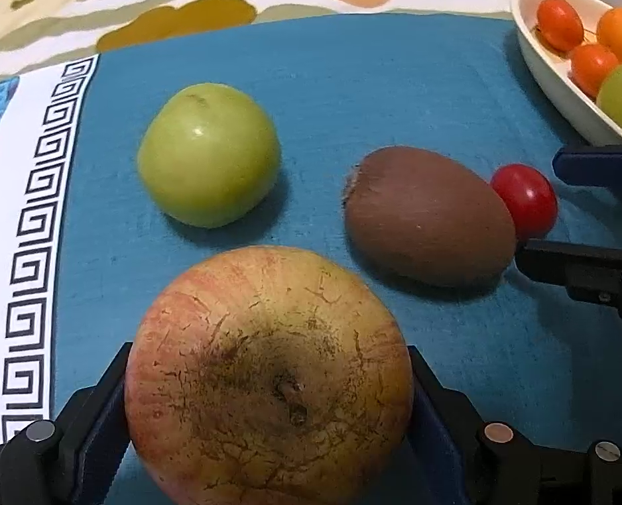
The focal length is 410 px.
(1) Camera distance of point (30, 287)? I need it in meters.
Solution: Approx. 0.14 m
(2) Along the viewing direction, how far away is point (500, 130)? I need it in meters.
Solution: Approx. 0.19 m
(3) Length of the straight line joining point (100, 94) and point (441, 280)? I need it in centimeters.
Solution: Approx. 20 cm
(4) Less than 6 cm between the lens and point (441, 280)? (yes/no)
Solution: No
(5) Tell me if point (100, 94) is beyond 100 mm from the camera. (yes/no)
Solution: Yes
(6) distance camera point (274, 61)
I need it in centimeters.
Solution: Approx. 21 cm
